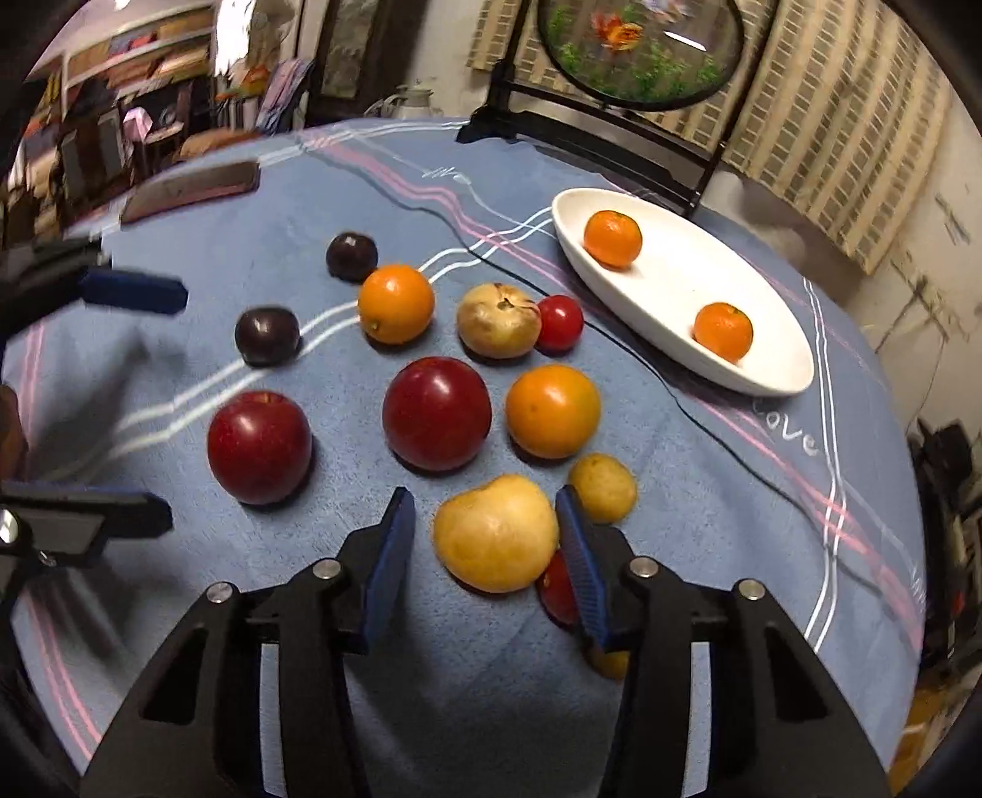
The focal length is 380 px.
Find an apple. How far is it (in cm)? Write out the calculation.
Location: (437, 413)
Opposite edges: (412, 466), (461, 361)
Size in pixels = √((461 − 412)² + (466 − 361)²) = 116 px
Actual size ≈ 4.1 cm
Distance = focal length × actual size ÷ size in pixels = 380 × 4.1 ÷ 116 = 13.4 cm
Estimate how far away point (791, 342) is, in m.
0.250
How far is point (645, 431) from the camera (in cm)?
17.3
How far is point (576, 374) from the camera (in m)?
0.147
